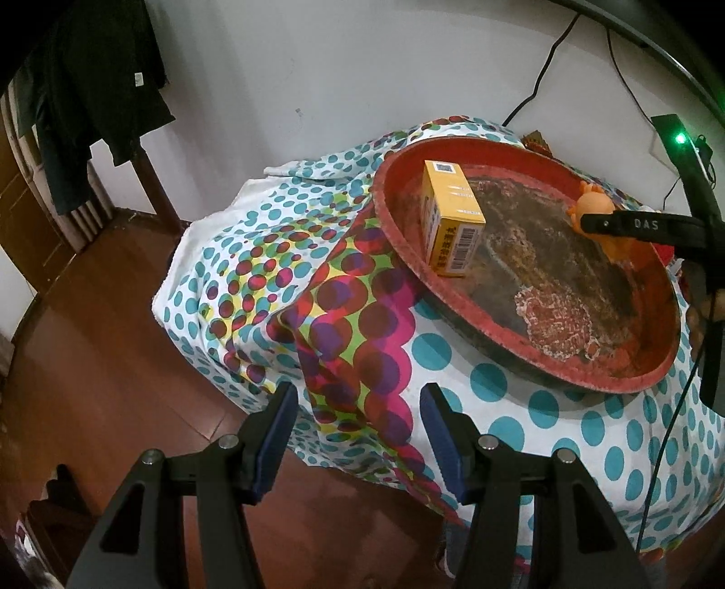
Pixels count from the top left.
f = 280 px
Not the pixel distance, the real one: how far is point x=353, y=314 from point x=254, y=112? Reply in plain English.
About 68.7 cm apart.

What is the depth value of point x=208, y=371? Reply in plain English.
Point x=208, y=371 sits about 39.4 cm away.

Point x=543, y=145 is how far from the camera? Reply in plain English.
The depth is 34.2 cm.

Hey, which is nearer the camera, point x=561, y=475 or point x=254, y=112? Reply in plain English.
Point x=561, y=475 is closest.

